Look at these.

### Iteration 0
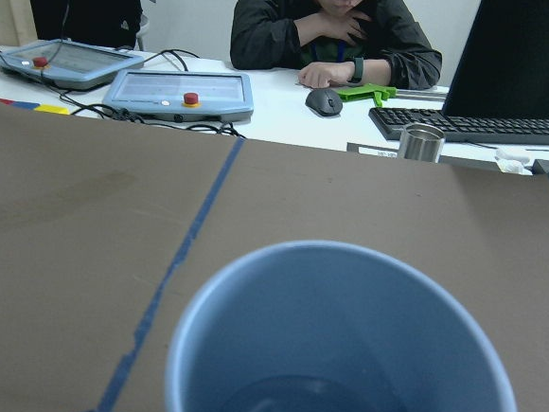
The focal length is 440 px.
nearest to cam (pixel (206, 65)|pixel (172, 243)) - Pixel (172, 243).
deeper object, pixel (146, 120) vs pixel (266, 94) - Pixel (266, 94).
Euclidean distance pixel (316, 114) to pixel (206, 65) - 0.403 m.

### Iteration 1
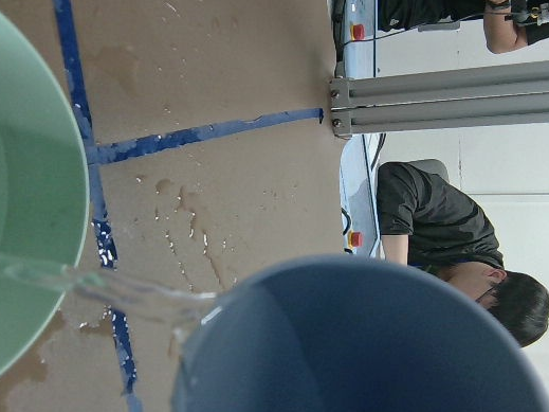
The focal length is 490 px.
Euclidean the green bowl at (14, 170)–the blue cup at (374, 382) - 0.152 m.
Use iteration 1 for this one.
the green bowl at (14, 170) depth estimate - 0.181 m.
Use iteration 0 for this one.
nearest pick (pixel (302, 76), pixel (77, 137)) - Pixel (77, 137).
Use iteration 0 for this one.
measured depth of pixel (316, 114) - 0.939 m.
